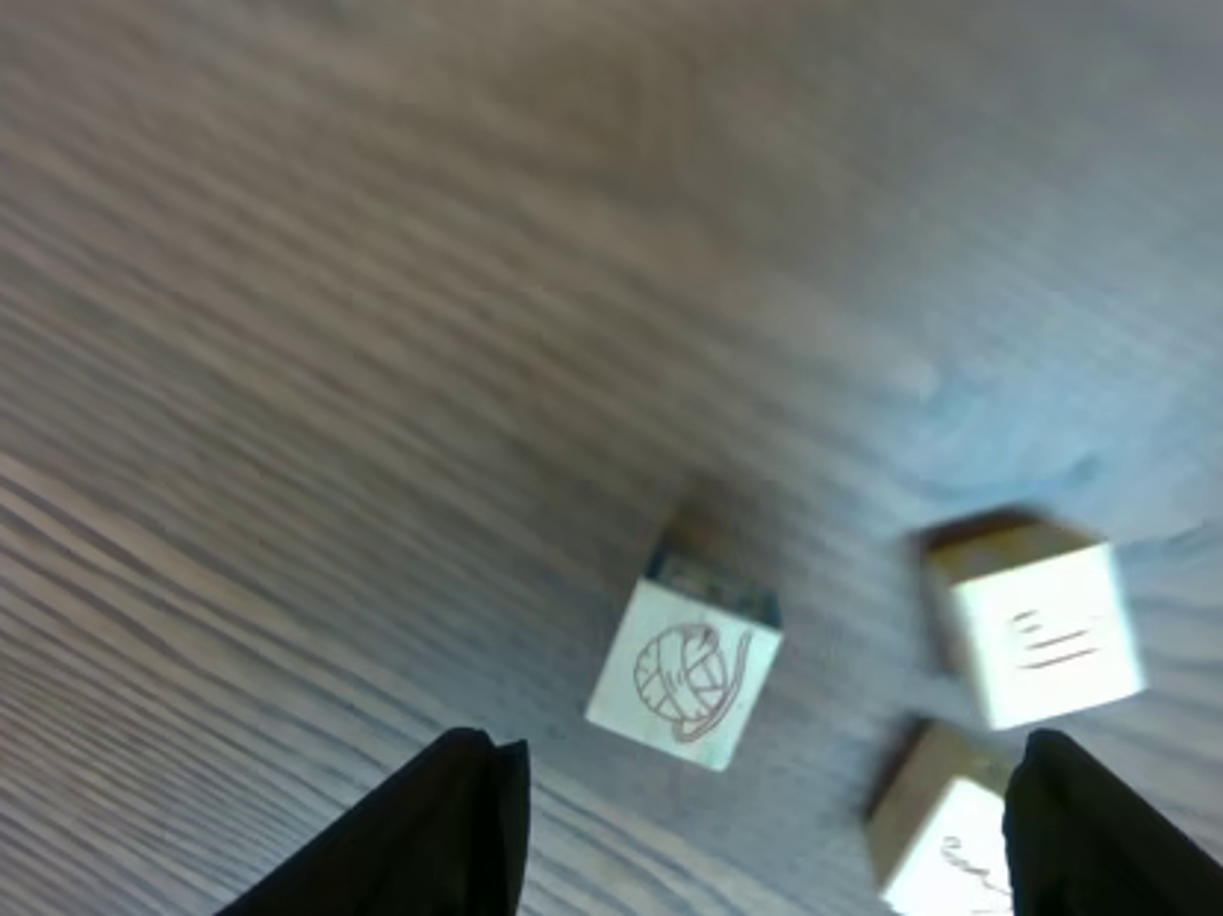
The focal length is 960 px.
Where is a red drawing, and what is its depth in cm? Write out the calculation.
Position in the image: (688, 681)
Endpoints: (674, 732), (701, 624)
Apparent span = sqrt((701 - 674)^2 + (732 - 624)^2) = 111 px
True span: about 2.2 cm
Distance from the camera = focal length * true span / apparent span = 960 * 2.2 / 111 = 19.0 cm
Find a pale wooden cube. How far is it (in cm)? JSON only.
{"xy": [938, 823], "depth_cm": 18.5}
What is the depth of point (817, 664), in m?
0.213
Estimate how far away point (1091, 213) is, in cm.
20.4
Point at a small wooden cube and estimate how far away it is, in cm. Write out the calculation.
Position in the image: (702, 625)
Endpoints: (617, 631), (759, 688)
Apparent span = sqrt((759 - 617)^2 + (688 - 631)^2) = 153 px
True span: about 2.9 cm
Distance from the camera = focal length * true span / apparent span = 960 * 2.9 / 153 = 18.2 cm
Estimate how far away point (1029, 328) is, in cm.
20.6
